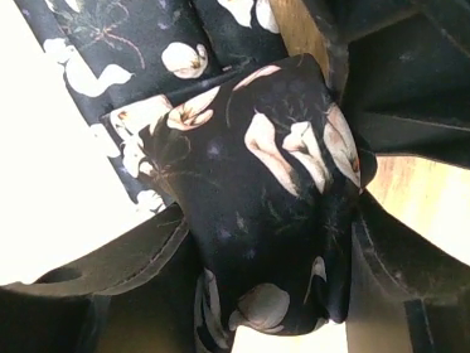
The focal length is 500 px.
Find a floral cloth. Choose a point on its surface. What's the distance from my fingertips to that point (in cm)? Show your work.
Where the fingertips would meet: at (282, 181), depth: about 14.9 cm
Floral cloth: at (256, 158), depth: about 10.2 cm
Forward = object depth - fingertip depth = 10.2 - 14.9 = -4.7 cm
Right of the fingertips: about -0.3 cm
Down from the fingertips: about -1.1 cm
Total distance = sqrt(forward^2 + right^2 + down^2) = sqrt((-4.7)^2 + (-0.3)^2 + (-1.1)^2) = 4.8 cm
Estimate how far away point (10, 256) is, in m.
0.175
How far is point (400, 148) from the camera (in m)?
0.130
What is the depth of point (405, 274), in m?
0.073
